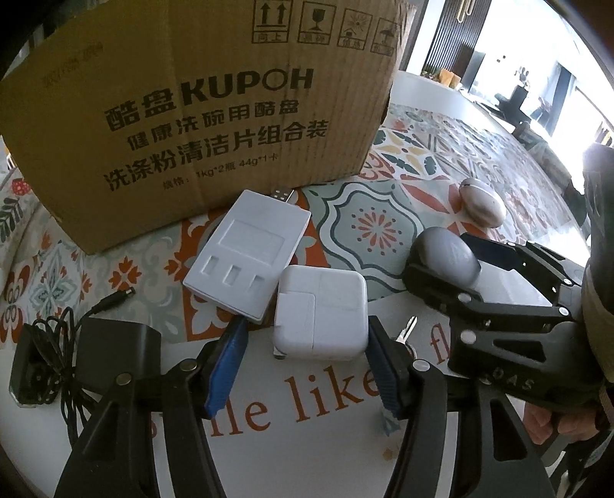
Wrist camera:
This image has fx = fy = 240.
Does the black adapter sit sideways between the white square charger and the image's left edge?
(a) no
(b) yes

b

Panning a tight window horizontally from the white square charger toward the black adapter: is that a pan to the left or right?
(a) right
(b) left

b

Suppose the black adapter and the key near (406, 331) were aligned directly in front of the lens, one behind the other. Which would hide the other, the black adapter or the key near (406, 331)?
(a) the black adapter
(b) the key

a

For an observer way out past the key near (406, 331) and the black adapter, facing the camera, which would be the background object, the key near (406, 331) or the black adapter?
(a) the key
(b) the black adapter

b

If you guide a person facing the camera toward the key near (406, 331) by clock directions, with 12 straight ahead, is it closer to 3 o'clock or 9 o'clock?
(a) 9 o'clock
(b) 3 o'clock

a

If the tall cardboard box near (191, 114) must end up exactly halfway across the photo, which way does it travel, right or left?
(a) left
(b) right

b

